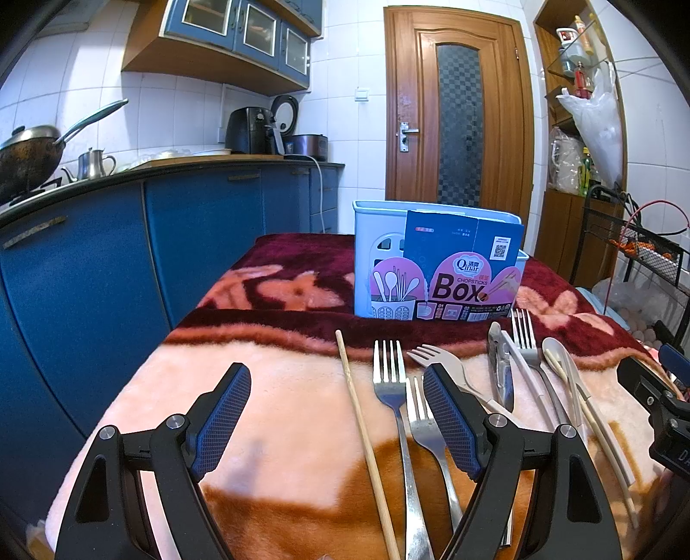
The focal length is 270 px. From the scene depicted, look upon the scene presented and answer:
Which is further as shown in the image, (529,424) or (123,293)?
(123,293)

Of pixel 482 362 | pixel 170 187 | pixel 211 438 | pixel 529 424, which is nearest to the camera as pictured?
pixel 211 438

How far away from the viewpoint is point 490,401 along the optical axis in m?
0.147

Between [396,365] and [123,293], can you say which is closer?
[396,365]

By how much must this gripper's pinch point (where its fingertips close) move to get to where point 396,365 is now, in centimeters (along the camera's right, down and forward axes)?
(4.3, 1.8, 6.0)

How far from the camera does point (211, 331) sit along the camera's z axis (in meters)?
0.232

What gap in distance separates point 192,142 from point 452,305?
4.388ft

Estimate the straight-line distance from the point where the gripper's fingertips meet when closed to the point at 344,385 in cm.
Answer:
5.4

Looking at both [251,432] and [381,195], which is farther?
[381,195]

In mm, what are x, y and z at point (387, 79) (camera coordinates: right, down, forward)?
(276, -1237, 1135)

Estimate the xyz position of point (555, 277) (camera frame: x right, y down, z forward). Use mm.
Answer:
(387, -31, 362)

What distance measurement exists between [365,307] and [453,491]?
0.620 feet

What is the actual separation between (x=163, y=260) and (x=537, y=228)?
5.576 feet

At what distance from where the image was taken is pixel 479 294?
237 millimetres

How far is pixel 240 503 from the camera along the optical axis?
0.096 m

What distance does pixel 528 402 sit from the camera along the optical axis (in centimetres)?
14.7

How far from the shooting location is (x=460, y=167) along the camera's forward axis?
125.0 cm

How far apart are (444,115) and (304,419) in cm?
157.7

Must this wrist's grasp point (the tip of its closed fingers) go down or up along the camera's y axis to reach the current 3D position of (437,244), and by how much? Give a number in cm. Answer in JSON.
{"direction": "up", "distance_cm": 7.9}

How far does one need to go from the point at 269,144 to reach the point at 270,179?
1.050 ft

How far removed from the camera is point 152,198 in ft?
1.559

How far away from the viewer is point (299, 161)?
1031 mm

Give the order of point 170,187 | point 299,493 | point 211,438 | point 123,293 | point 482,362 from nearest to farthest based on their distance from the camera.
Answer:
point 211,438
point 299,493
point 482,362
point 123,293
point 170,187

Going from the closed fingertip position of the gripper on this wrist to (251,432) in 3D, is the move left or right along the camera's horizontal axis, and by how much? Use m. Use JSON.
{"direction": "left", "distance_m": 0.053}

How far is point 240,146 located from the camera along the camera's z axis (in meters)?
1.008

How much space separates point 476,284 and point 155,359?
30.4 centimetres

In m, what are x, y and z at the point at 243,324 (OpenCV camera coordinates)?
(-0.092, 0.028, 0.243)
